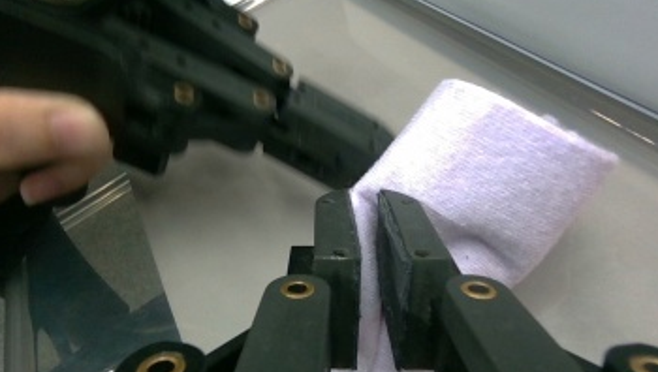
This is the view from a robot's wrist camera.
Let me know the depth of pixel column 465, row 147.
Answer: 88 mm
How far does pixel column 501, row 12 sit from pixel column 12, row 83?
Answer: 179 mm
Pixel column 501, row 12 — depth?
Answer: 179 mm
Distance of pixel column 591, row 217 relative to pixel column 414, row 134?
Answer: 73 mm
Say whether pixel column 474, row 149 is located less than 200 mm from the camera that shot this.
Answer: yes
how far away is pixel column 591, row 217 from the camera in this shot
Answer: 128 mm
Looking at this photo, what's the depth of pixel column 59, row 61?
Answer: 97 mm
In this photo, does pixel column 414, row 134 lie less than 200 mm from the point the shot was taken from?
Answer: yes
